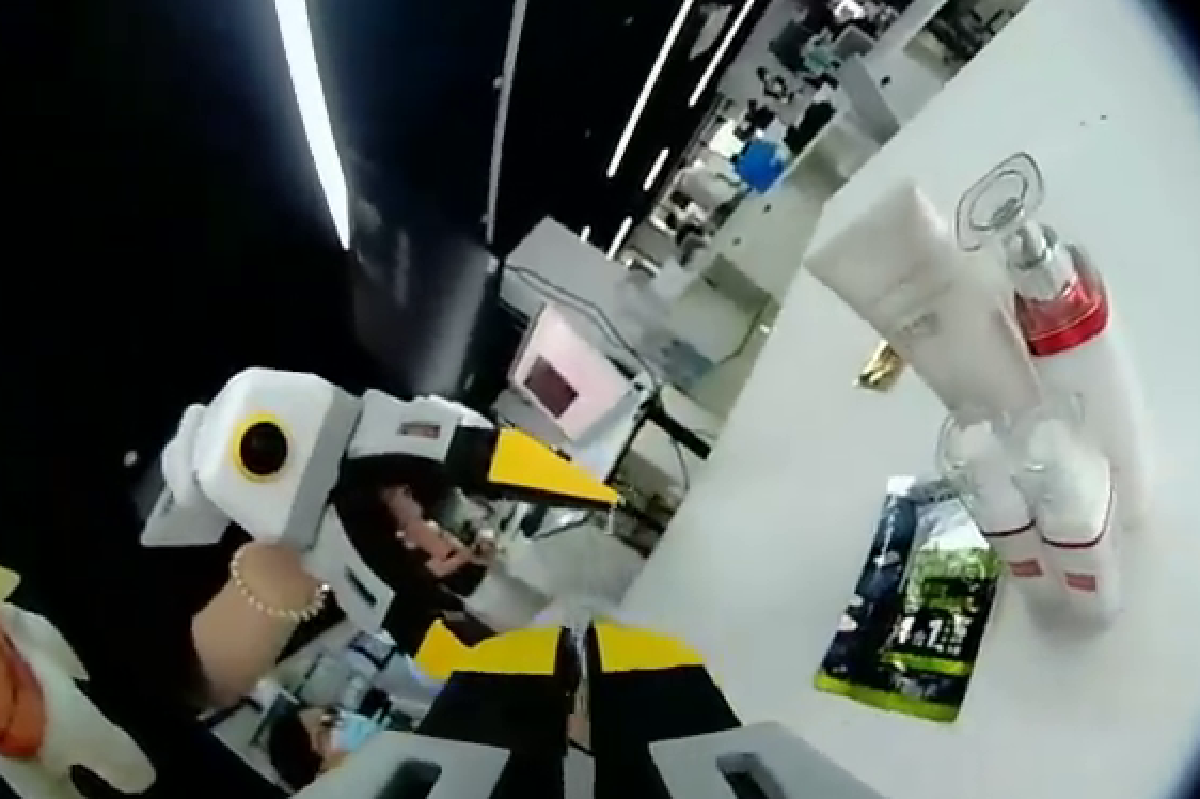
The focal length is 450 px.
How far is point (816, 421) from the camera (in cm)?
45.4
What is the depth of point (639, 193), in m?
5.218
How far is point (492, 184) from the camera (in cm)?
345.9
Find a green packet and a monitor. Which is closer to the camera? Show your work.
Green packet: at (908, 641), depth ≈ 18.0 cm
Monitor: at (566, 379), depth ≈ 89.9 cm
Compare the depths: 18.0 < 89.9
Closer to the camera: green packet
